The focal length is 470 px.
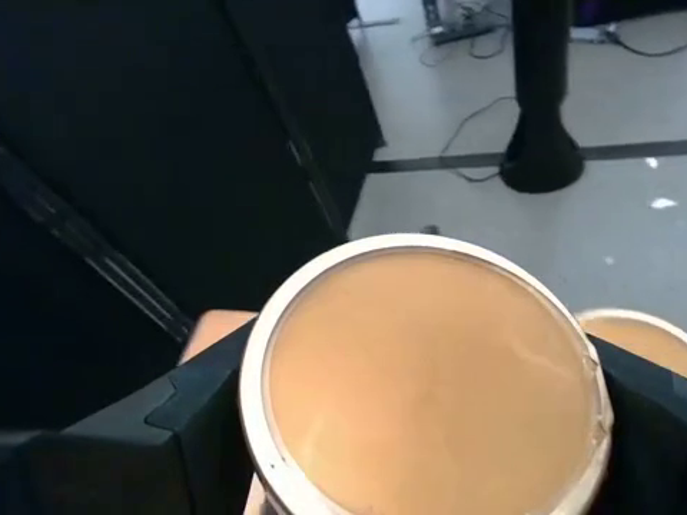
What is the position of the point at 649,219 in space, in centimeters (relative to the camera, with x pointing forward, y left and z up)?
(127.8, -86.2, 10.7)

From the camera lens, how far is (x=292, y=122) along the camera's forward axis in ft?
3.950

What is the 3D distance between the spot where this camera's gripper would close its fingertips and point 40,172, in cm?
73.5

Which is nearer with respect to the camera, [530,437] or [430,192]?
[530,437]

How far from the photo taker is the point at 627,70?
5.501ft

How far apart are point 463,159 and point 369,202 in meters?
0.372

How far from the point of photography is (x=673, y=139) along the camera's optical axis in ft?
4.652

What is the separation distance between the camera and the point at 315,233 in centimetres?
141.4

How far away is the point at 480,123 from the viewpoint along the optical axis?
178.0 cm

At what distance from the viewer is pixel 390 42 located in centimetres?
240.3

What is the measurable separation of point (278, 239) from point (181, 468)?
1184 millimetres

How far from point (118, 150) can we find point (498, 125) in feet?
4.605

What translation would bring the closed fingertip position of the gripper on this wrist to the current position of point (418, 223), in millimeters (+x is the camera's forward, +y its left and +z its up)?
(1455, -241, 133)

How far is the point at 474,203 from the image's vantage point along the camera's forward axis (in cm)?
153.7

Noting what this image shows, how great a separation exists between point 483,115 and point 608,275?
2.820ft

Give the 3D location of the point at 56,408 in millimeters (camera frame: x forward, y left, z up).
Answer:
(808, 498, -263)

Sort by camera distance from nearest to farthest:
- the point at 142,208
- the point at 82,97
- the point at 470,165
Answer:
the point at 82,97 < the point at 142,208 < the point at 470,165

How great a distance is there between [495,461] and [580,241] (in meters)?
1.397

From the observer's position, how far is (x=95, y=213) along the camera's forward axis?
0.757m

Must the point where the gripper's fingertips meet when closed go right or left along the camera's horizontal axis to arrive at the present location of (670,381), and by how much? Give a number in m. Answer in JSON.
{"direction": "right", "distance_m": 0.038}

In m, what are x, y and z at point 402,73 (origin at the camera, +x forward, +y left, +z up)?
(2.173, -0.279, 0.863)

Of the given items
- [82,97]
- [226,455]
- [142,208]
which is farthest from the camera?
[142,208]

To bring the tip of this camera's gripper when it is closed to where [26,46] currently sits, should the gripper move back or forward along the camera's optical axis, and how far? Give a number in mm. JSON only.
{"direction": "forward", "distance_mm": 514}

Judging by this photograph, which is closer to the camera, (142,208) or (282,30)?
(142,208)

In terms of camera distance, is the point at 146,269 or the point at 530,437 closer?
the point at 530,437

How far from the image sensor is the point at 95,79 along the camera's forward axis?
2.346ft

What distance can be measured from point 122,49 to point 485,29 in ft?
6.268
